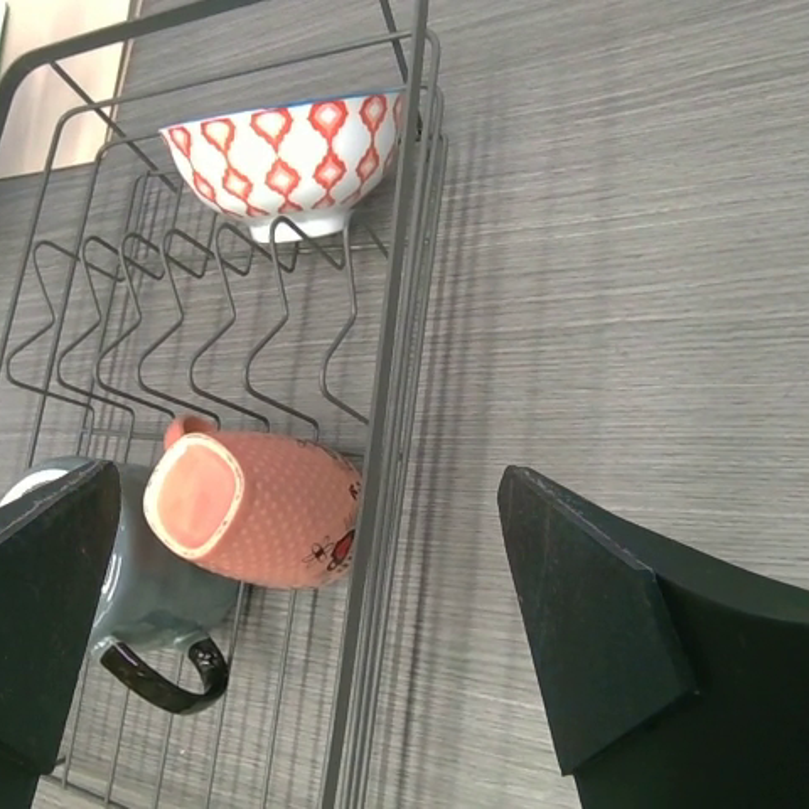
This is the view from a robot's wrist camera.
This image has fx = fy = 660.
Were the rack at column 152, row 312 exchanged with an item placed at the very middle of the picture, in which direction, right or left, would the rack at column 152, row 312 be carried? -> Right
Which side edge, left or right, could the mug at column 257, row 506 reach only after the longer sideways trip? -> Right
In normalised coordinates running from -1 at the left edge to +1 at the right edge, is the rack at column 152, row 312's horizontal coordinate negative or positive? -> Negative
